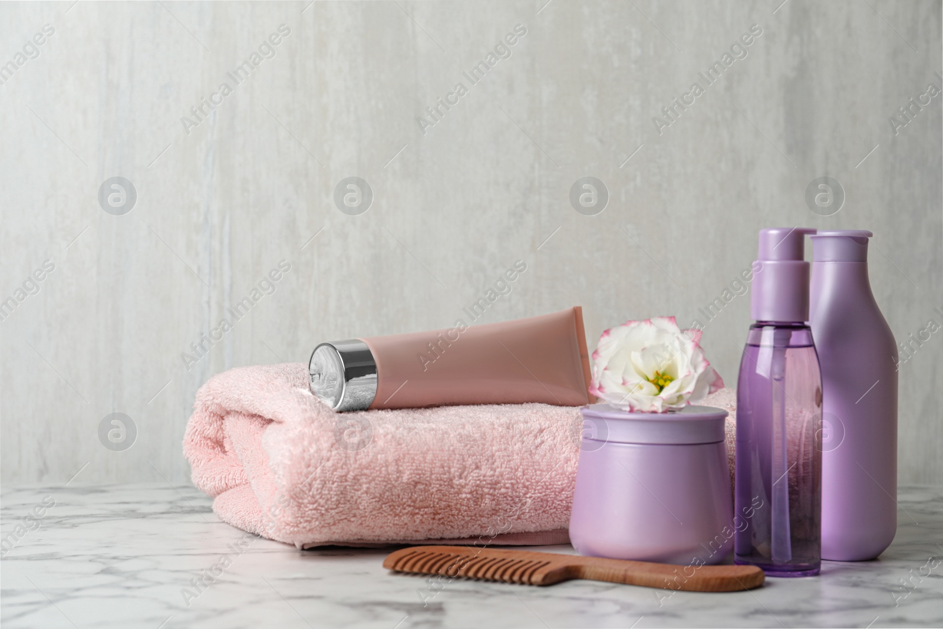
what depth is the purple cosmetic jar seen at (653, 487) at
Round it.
about 25in
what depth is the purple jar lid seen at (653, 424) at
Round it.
about 25in
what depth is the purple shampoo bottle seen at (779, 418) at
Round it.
about 25in
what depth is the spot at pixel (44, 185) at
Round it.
about 38in
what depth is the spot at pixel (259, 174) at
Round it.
about 38in
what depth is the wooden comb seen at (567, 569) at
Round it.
about 25in
